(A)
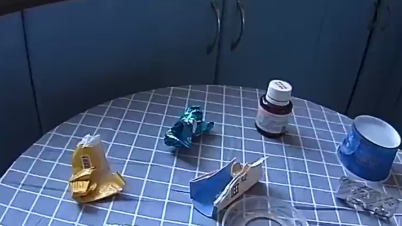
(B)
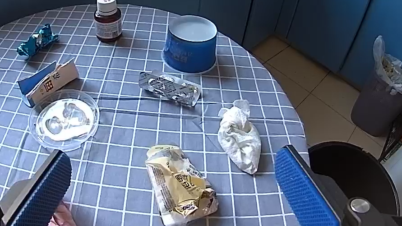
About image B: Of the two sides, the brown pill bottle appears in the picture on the left.
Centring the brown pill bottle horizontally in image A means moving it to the left.
